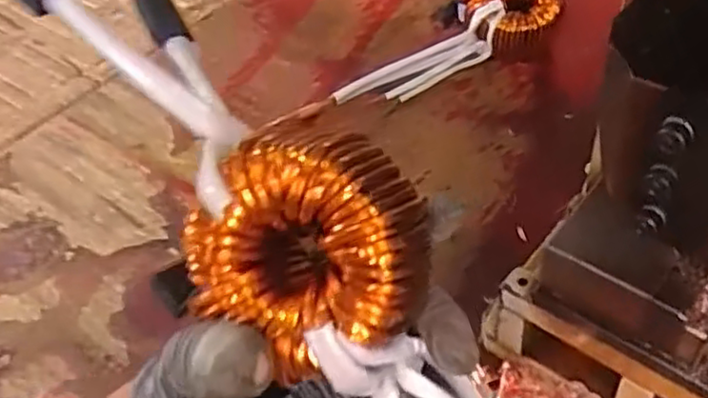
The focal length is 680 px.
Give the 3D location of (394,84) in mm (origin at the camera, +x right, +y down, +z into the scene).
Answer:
(34, -94, 549)

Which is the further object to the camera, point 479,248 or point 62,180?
point 62,180

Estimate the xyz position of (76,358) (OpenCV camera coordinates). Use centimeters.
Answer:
(-16.4, 9.4, 41.2)

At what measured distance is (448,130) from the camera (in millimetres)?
516

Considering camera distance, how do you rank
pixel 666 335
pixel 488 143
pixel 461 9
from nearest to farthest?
pixel 666 335, pixel 488 143, pixel 461 9

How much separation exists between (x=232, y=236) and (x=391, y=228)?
5.3cm

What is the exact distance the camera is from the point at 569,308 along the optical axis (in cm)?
31.8

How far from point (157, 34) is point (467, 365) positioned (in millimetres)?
169

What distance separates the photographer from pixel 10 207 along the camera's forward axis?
0.508m

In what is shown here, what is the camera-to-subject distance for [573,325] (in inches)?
12.69

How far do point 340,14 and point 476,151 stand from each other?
0.221m

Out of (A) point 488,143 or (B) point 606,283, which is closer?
(B) point 606,283

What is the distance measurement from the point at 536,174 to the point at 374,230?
12.03 inches

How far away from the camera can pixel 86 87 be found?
61.3 cm

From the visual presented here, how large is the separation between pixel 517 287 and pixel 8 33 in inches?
22.85

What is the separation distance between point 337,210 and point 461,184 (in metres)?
0.285

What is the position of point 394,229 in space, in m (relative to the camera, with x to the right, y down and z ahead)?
(0.012, 0.009, 0.201)

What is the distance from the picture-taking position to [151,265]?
45.6 cm

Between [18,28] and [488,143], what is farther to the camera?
[18,28]

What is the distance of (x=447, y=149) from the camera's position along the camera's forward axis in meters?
0.499

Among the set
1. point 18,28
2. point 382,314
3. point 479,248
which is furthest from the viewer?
point 18,28

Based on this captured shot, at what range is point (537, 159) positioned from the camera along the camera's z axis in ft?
1.604

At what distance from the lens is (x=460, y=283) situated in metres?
0.413
